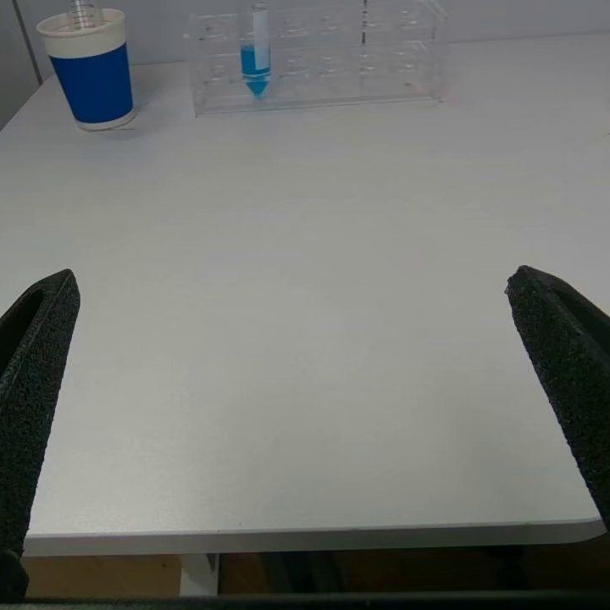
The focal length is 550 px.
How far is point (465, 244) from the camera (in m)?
0.342
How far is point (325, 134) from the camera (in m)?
0.475
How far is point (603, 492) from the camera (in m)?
0.088
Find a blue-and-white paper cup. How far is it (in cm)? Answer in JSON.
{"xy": [87, 52], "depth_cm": 46.6}
